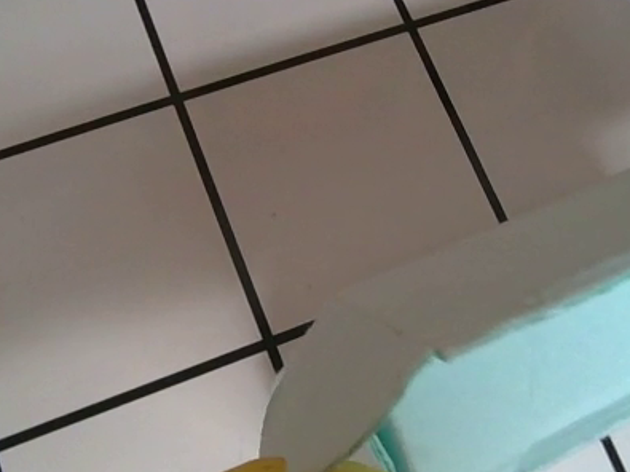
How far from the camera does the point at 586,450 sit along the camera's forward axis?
0.222 m

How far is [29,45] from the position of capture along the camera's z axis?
0.796 feet

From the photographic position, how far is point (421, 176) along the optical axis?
24.5cm

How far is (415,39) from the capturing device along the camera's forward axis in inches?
10.28

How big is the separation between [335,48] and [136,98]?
0.081 meters

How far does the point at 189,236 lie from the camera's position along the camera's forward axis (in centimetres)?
22.9

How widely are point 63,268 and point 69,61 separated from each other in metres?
0.082

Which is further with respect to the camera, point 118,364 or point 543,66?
point 543,66

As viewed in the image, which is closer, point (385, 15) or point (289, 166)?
point (289, 166)

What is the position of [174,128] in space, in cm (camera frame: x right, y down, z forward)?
(-5.3, -4.1, 24.0)

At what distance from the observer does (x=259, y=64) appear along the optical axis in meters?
0.251

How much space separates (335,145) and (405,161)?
0.028m

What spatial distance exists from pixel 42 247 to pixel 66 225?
0.038 feet

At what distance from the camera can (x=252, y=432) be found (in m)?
0.212

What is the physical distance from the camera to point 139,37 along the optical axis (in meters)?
0.248

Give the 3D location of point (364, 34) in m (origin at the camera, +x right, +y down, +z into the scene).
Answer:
(0.020, -0.082, 0.259)
